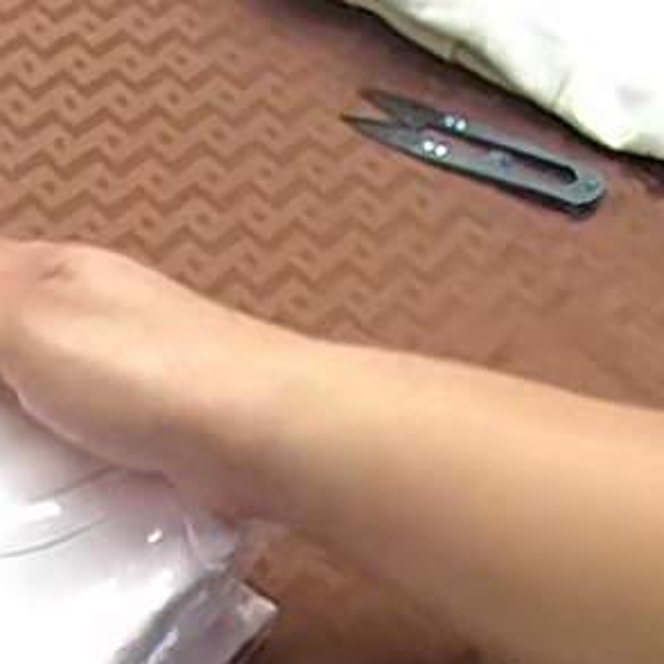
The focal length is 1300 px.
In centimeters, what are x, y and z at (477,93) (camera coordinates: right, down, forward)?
(5.7, -9.2, 51.2)

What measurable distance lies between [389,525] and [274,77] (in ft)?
0.88

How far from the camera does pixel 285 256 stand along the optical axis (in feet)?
1.54

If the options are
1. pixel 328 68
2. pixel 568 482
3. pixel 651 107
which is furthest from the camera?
pixel 328 68

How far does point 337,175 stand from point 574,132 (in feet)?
0.30

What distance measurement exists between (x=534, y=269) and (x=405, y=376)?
16.2 cm

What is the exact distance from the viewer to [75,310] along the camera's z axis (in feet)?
1.01

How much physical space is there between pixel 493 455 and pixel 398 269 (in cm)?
18.2

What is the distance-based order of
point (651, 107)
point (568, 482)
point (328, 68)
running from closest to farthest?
point (568, 482)
point (651, 107)
point (328, 68)

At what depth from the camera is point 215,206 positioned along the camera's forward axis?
0.48 metres

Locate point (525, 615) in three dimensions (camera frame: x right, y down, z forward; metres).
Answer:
(0.044, 0.065, 0.292)

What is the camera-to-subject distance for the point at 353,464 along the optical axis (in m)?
0.29

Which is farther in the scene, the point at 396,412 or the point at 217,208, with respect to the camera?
the point at 217,208

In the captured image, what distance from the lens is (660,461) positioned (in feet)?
0.94

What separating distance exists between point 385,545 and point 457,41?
0.25 meters

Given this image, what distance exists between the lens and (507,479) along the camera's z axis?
0.29 metres

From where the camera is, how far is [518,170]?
48.1 centimetres

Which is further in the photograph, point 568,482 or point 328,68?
point 328,68

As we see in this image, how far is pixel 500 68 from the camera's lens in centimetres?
48.6

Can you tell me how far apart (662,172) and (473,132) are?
0.237ft

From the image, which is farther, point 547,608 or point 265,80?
point 265,80

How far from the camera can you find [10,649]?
31.2 cm

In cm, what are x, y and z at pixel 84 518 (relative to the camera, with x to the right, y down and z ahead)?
(-6.2, 4.7, 32.5)
